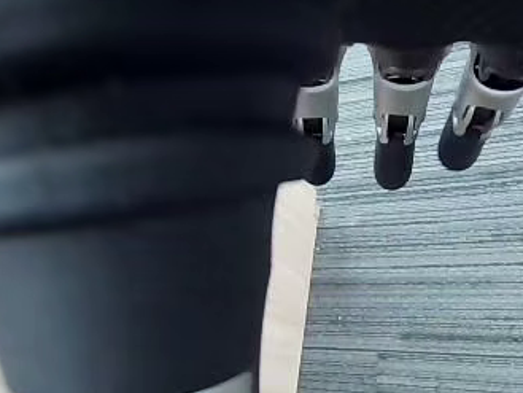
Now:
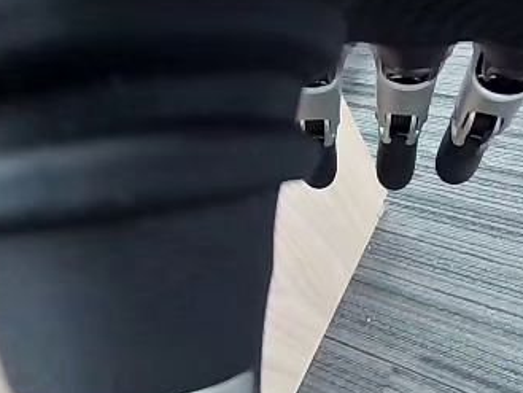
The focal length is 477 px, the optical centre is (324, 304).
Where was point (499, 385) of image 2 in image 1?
[484, 336]
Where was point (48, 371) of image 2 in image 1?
on the gripper
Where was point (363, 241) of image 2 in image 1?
[309, 245]
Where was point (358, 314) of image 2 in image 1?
[328, 315]
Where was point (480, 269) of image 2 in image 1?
[429, 233]
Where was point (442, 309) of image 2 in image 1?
[407, 282]
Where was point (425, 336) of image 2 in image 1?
[398, 314]
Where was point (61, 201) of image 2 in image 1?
on the gripper
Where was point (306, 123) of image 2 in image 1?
on the gripper
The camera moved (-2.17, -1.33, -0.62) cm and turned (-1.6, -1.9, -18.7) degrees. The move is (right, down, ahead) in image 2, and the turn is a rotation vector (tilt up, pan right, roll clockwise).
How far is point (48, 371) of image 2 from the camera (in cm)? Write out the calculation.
Match in image 1: it moves with the camera, so can't triangulate
Estimated depth ≈ 5.2 cm
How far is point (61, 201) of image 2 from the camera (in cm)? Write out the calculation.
Match in image 1: it moves with the camera, so can't triangulate
Estimated depth ≈ 4.5 cm
